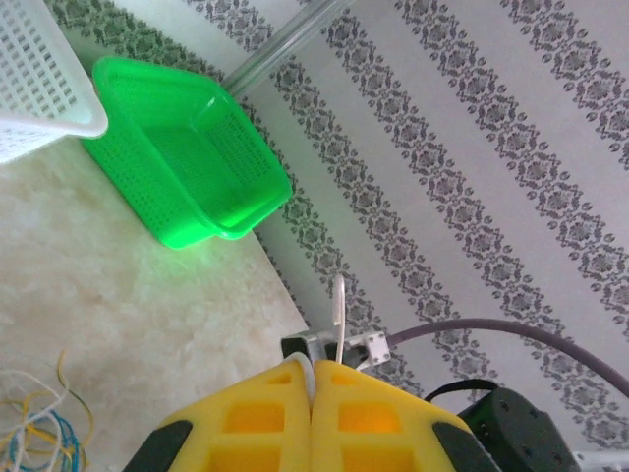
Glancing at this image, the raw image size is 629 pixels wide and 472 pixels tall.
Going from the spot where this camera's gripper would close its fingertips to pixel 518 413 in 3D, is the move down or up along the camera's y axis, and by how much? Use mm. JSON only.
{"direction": "down", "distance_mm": 73}

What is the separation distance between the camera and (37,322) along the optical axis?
321mm

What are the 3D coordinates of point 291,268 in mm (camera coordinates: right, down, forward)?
(-34, 62, 808)

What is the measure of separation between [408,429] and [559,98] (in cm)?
73.0

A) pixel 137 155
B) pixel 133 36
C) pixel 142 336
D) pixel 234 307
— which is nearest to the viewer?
pixel 142 336

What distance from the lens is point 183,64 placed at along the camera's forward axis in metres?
0.707

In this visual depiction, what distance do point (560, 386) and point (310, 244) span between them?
505 mm

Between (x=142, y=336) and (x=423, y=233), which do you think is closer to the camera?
(x=142, y=336)

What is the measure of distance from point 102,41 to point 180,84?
0.123m

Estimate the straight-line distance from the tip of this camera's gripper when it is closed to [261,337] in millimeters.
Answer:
501

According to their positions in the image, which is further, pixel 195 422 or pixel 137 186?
pixel 137 186

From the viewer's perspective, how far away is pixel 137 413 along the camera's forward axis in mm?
350

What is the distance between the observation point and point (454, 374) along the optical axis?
0.700m

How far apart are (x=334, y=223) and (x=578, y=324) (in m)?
0.450

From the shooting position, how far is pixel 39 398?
0.291 metres

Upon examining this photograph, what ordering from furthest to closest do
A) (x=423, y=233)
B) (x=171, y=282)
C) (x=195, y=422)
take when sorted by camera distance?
(x=423, y=233), (x=171, y=282), (x=195, y=422)

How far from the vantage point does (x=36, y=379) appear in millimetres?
297

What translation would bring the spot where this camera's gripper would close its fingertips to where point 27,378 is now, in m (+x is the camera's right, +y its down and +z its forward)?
(-0.215, 0.072, 0.198)

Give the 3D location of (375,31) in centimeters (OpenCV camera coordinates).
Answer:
(12.8, -38.9, 72.1)

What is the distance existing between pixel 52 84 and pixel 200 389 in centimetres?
34.1

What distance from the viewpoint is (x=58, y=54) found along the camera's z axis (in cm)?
36.4

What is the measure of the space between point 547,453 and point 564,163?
548 mm

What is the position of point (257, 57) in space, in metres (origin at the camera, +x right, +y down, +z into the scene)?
(-0.101, -0.369, 0.781)

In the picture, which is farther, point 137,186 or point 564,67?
point 564,67

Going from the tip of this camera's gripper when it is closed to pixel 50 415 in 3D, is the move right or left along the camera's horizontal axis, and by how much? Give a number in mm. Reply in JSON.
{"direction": "left", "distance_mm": 195}

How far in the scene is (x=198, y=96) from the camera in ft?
2.259

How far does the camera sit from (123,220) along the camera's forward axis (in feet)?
1.537
